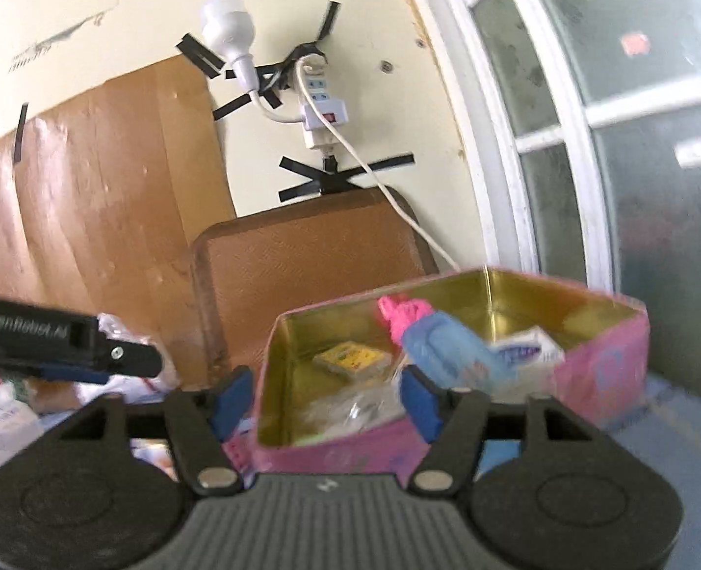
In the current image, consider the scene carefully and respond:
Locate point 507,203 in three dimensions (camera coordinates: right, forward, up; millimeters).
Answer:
(276, 586, 142)

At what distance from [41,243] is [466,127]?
790 mm

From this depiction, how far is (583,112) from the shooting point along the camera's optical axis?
32.6 cm

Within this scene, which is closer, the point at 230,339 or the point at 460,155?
the point at 230,339

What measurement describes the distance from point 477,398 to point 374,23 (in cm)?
69.0

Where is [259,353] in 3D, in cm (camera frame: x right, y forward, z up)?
(-13.2, 51.5, -9.9)

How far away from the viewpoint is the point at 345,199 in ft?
1.842

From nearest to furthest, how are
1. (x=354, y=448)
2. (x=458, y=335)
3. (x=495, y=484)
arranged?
1. (x=495, y=484)
2. (x=354, y=448)
3. (x=458, y=335)

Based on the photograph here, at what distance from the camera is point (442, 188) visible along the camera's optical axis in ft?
1.998

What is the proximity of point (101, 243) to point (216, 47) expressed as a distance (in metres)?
0.369

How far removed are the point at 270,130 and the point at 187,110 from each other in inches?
5.70

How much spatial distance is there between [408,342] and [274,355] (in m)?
0.133

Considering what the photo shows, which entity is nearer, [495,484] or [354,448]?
[495,484]

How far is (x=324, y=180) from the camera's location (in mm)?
564

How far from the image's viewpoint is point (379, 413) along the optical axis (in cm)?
25.6

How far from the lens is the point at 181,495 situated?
0.049 meters

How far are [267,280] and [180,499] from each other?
1.608 feet

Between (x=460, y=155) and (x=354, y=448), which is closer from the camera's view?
(x=354, y=448)

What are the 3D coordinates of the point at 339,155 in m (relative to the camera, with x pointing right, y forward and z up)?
(-0.016, 0.567, 0.208)

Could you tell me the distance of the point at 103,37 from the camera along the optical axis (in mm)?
449

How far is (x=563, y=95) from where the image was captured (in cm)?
33.8

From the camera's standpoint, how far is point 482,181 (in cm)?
58.8

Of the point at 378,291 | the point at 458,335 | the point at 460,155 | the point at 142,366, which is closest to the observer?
the point at 142,366
